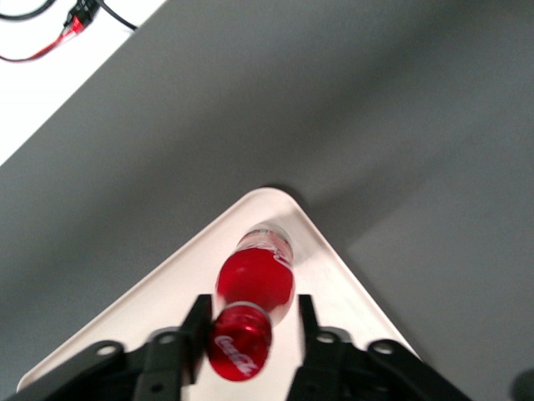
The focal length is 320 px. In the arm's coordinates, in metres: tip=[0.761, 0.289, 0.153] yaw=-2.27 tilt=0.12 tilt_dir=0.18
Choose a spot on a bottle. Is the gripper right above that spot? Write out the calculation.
Bottle: at (254, 284)
Where the gripper would land: (250, 311)
Gap right in the image ~ 0.002 m
Gap up in the image ~ 0.011 m
Image right, in the arm's axes = (cos(yaw), sin(yaw)) = (cos(-2.27), sin(-2.27)) = (-0.644, -0.765)
Image up, in the arm's axes = (-sin(yaw), cos(yaw)) = (0.765, -0.644)
Move = gap right * image right + gap up * image up = 0.002 * (-0.644, -0.765) + 0.011 * (0.765, -0.644) = (0.007, -0.009) m
Goal = tip + move = (0.761, 0.289) + (0.007, -0.009) = (0.768, 0.280) m
Distance to move = sqrt(0.007**2 + (-0.009)**2) = 0.011 m
Lined up (within 0.02 m)? 0.011 < 0.02, so yes
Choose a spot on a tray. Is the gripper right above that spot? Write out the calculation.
Tray: at (150, 310)
Where the gripper would land: (250, 311)
Gap right in the image ~ -0.127 m
Gap up in the image ~ -0.061 m
Image right, in the arm's axes = (cos(yaw), sin(yaw)) = (cos(-2.27), sin(-2.27)) = (-0.644, -0.765)
Image up, in the arm's axes = (-sin(yaw), cos(yaw)) = (0.765, -0.644)
Move = gap right * image right + gap up * image up = -0.127 * (-0.644, -0.765) + (-0.061) * (0.765, -0.644) = (0.035, 0.136) m
Goal = tip + move = (0.761, 0.289) + (0.035, 0.136) = (0.796, 0.425) m
Distance to move = sqrt(0.035**2 + 0.136**2) = 0.140 m
Lined up (within 0.02 m)? 0.140 >= 0.02, so no
